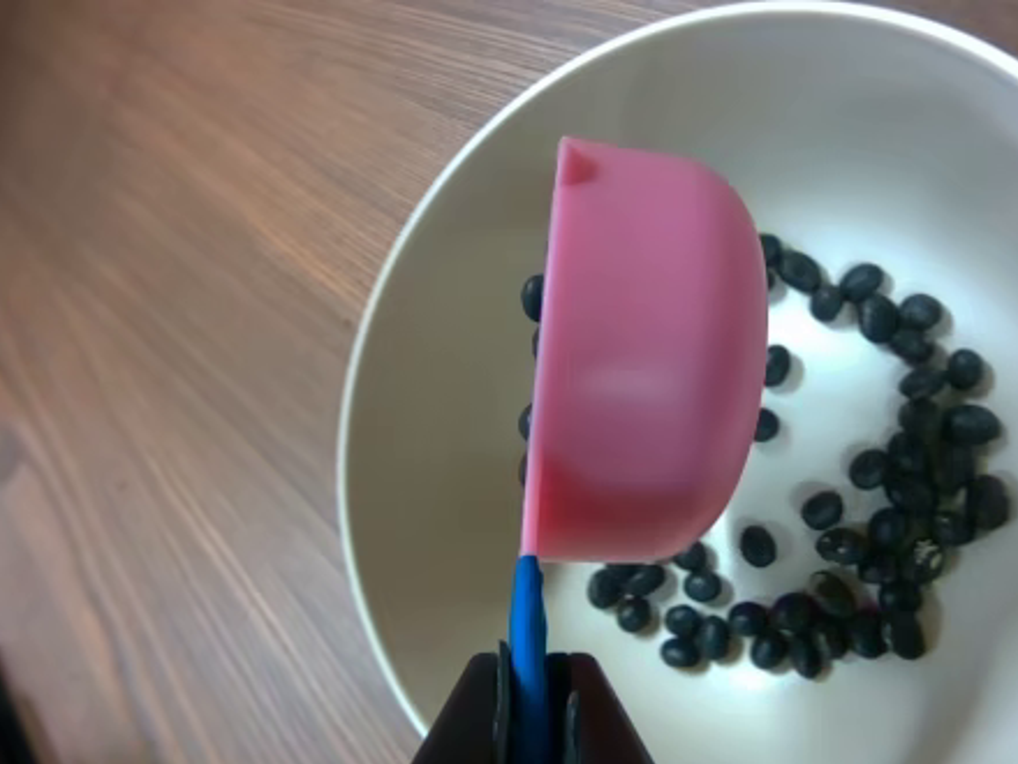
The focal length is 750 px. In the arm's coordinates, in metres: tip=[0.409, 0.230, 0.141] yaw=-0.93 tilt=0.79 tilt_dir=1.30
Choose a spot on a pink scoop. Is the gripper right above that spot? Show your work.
Pink scoop: at (648, 378)
Spot straight below the gripper: (765, 621)
Error right in the picture ≈ 0.014 m, ignoring height (the point only appears left of the landing spot because of the viewpoint)
Error up in the picture ≈ 0.039 m
Picture right, in the arm's axes = (cos(yaw), sin(yaw)) = (cos(-0.93), sin(-0.93)) = (0.598, -0.802)
Picture up, in the arm's axes = (-sin(yaw), cos(yaw)) = (0.802, 0.598)
Move = error right × picture right + error up × picture up = 0.014 × (0.598, -0.802) + 0.039 × (0.802, 0.598) = (0.040, 0.012) m
New position = tip + move = (0.409, 0.230) + (0.040, 0.012) = (0.449, 0.242) m
Length of the move = √(0.040² + 0.012²) = 0.042 m
Lined up (within 0.02 m)? 0.042 ≥ 0.02, so no
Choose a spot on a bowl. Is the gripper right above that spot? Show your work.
Bowl: at (910, 158)
Spot straight below the gripper: (765, 621)
Error right in the picture ≈ 0.041 m
Error up in the picture ≈ 0.099 m
Picture right, in the arm's axes = (cos(yaw), sin(yaw)) = (cos(-0.93), sin(-0.93)) = (0.598, -0.802)
Picture up, in the arm's axes = (-sin(yaw), cos(yaw)) = (0.802, 0.598)
Move = error right × picture right + error up × picture up = 0.041 × (0.598, -0.802) + 0.099 × (0.802, 0.598) = (0.104, 0.026) m
New position = tip + move = (0.409, 0.230) + (0.104, 0.026) = (0.513, 0.256) m
Length of the move = √(0.104² + 0.026²) = 0.107 m
Lined up (within 0.02 m)? 0.107 ≥ 0.02, so no
